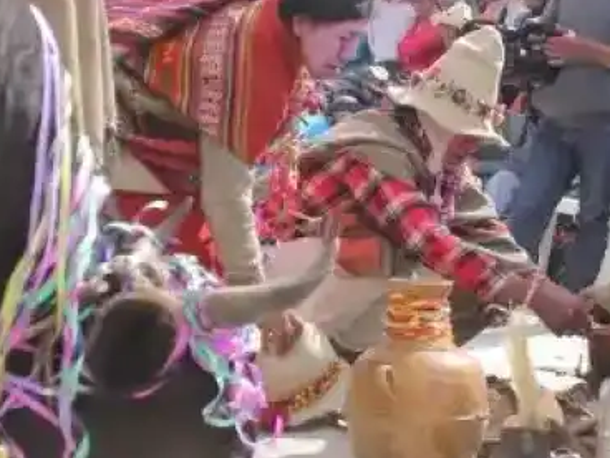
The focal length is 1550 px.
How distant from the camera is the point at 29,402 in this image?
2503 millimetres

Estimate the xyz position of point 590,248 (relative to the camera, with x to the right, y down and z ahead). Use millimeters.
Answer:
(1149, 77, 6174)

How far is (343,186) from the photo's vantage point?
4.44m

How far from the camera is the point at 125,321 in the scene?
2.42 meters

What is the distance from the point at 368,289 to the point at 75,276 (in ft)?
7.23

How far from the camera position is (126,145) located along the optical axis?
414 centimetres

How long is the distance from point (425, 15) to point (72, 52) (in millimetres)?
5210

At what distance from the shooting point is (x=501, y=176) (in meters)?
6.82

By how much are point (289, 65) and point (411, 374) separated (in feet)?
2.83

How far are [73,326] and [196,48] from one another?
1.73 meters

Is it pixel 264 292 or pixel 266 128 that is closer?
pixel 264 292

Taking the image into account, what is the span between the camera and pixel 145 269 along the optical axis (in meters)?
2.53

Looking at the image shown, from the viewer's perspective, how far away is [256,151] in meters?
4.02

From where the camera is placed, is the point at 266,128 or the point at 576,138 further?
the point at 576,138

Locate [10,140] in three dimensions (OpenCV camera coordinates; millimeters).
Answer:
(-478, -145, 2566)

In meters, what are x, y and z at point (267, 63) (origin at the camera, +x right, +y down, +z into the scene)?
(-0.09, -0.42, 3.98)

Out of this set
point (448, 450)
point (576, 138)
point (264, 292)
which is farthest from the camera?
point (576, 138)

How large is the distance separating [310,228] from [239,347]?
2.13 meters

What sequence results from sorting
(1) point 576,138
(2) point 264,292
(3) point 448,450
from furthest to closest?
(1) point 576,138 > (3) point 448,450 > (2) point 264,292

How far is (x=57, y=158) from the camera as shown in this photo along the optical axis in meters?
2.56

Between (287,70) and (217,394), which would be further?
(287,70)

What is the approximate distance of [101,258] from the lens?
8.48 ft

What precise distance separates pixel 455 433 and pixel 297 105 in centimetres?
102
